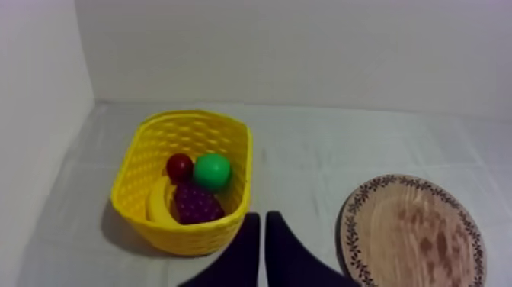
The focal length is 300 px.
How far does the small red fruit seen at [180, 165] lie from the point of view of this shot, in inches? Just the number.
18.9
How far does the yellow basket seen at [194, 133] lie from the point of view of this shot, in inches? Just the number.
20.2
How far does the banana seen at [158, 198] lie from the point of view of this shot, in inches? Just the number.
17.6
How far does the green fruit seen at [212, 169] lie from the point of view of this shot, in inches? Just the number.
18.3
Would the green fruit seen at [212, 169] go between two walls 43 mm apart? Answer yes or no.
No.
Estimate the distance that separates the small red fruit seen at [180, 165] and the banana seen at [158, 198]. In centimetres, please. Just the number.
6.7
